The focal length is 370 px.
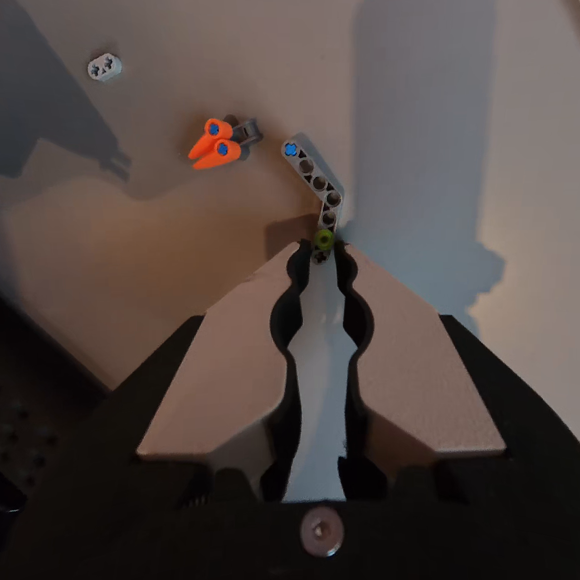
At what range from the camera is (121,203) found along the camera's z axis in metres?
0.191

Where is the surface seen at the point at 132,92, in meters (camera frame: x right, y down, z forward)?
(-0.070, -0.090, 0.171)

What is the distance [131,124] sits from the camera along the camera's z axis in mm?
176

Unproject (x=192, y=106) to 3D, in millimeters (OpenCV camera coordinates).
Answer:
(-41, -81, 163)

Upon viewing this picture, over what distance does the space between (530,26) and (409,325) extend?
0.361 ft

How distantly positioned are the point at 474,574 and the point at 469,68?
14.2 cm

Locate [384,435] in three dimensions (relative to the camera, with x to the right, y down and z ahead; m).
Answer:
(0.018, 0.027, 0.068)

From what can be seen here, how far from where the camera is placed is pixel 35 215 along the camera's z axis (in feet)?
0.702

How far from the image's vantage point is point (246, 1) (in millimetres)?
141

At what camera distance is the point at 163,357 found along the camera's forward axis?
0.288ft

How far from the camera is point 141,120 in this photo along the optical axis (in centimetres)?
17.4

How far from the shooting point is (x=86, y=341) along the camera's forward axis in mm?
227

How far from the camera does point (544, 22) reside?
4.24 inches

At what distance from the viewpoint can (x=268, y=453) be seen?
0.074 metres
